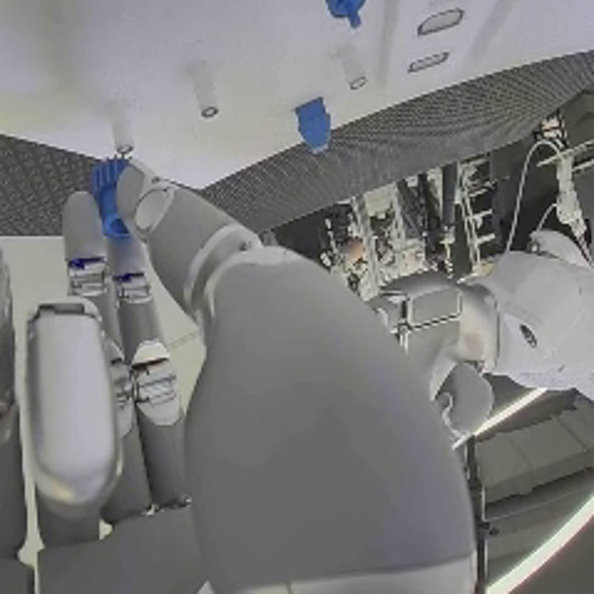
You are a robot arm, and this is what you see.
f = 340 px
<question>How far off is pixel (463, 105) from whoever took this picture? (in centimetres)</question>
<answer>30.8</answer>
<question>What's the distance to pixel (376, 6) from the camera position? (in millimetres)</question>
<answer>130</answer>
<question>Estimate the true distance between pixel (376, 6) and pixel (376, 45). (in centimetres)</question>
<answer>3.3</answer>
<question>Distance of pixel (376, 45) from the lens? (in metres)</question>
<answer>0.162</answer>
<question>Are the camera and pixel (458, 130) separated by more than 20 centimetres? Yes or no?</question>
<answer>yes</answer>
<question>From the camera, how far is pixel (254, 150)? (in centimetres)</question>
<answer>25.2</answer>
